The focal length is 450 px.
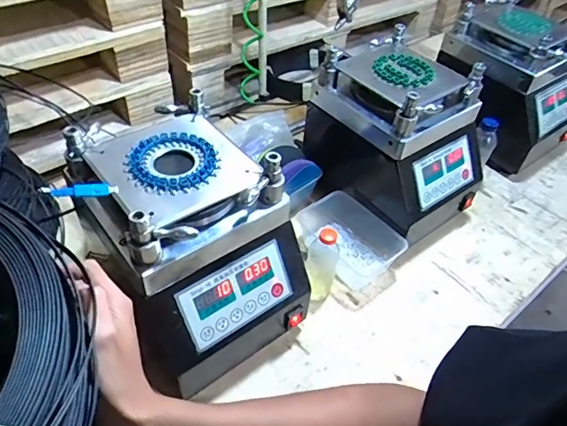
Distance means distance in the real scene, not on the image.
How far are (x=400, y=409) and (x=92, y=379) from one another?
26.5 cm

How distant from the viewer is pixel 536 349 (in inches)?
13.94

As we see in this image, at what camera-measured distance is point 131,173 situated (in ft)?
1.760

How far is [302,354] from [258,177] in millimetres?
307

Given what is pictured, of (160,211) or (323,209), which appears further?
(323,209)

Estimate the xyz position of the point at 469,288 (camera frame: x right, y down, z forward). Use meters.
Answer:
(0.346, 0.139, 0.830)

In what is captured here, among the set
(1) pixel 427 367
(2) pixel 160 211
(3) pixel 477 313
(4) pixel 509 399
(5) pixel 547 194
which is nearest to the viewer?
(4) pixel 509 399

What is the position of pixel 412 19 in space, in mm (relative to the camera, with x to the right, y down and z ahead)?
(519, -779, 1802)

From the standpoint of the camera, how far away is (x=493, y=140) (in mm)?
975

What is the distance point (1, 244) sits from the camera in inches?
12.47

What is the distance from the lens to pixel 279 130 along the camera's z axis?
2.886ft

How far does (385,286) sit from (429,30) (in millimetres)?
1425

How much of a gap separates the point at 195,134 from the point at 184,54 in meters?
0.567

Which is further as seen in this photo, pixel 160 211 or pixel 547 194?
pixel 547 194

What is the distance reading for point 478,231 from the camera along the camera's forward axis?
941 mm

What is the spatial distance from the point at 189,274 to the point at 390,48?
1.985 ft

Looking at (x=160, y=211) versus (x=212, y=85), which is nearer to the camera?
(x=160, y=211)

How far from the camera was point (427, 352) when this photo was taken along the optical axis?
713mm

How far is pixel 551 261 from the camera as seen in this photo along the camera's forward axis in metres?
0.904

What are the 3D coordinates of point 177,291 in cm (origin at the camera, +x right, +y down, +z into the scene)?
(-12.5, 9.2, 52.7)

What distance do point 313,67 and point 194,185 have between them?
977mm

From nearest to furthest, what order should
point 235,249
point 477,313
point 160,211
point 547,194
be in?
1. point 160,211
2. point 235,249
3. point 477,313
4. point 547,194

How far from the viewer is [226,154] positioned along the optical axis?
577 mm
